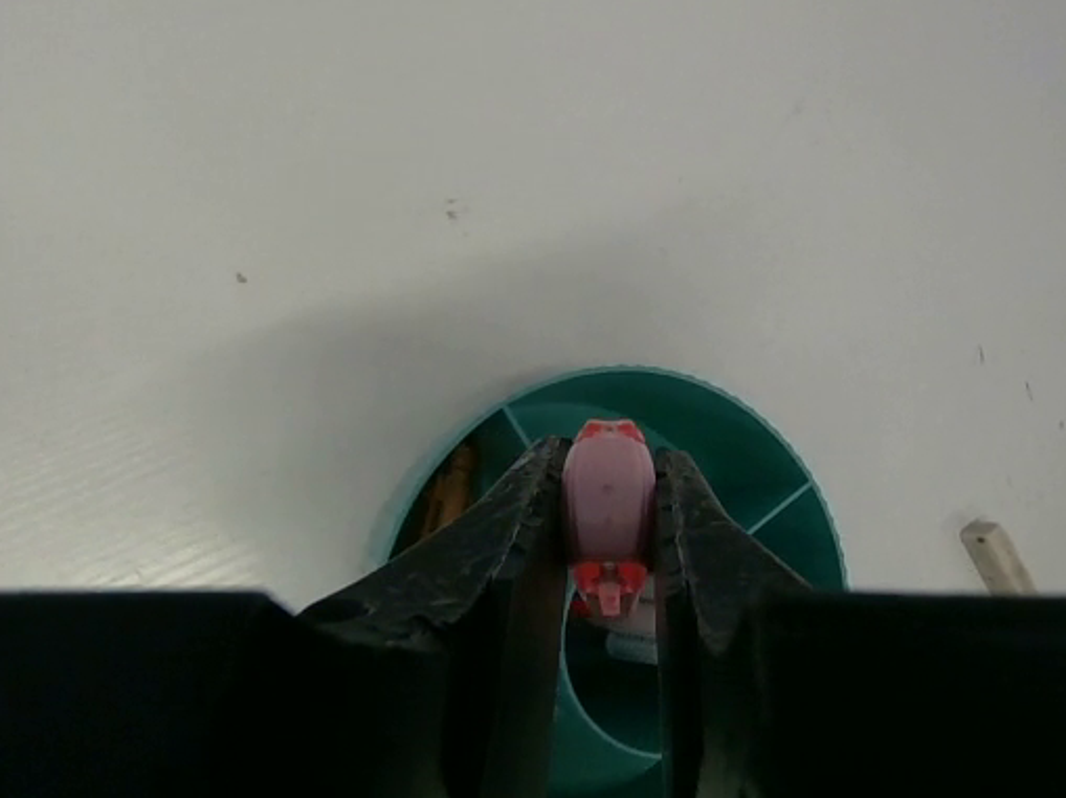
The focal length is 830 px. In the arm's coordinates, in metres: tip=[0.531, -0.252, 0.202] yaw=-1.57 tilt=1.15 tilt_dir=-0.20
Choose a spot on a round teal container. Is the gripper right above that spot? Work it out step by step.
Round teal container: pixel (606, 784)
Where the gripper would land: (438, 514)
Offset right in the image ≈ 0.061 m
Offset up in the image ≈ -0.095 m
Image right, in the arm's axes = (cos(yaw), sin(yaw)) = (cos(-1.57), sin(-1.57)) = (0.001, -1.000)
Image up, in the arm's axes = (-sin(yaw), cos(yaw)) = (1.000, 0.001)
Move = offset right × image right + offset up × image up = 0.061 × (0.001, -1.000) + (-0.095) × (1.000, 0.001) = (-0.095, -0.061) m
Target = tip + move = (0.531, -0.252) + (-0.095, -0.061) = (0.436, -0.313) m
Distance to move = √((-0.095)² + (-0.061)²) = 0.113 m
Lined up (within 0.02 m)? 0.113 ≥ 0.02, so no
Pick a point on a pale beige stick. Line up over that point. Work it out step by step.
Pale beige stick: pixel (987, 543)
Where the gripper would land: (438, 514)
Offset right in the image ≈ 0.259 m
Offset up in the image ≈ -0.007 m
Image right, in the arm's axes = (cos(yaw), sin(yaw)) = (cos(-1.57), sin(-1.57)) = (0.001, -1.000)
Image up, in the arm's axes = (-sin(yaw), cos(yaw)) = (1.000, 0.001)
Move = offset right × image right + offset up × image up = 0.259 × (0.001, -1.000) + (-0.007) × (1.000, 0.001) = (-0.007, -0.259) m
Target = tip + move = (0.531, -0.252) + (-0.007, -0.259) = (0.524, -0.511) m
Distance to move = √((-0.007)² + (-0.259)²) = 0.259 m
Lined up to begin with (within 0.02 m)? 0.259 ≥ 0.02, so no
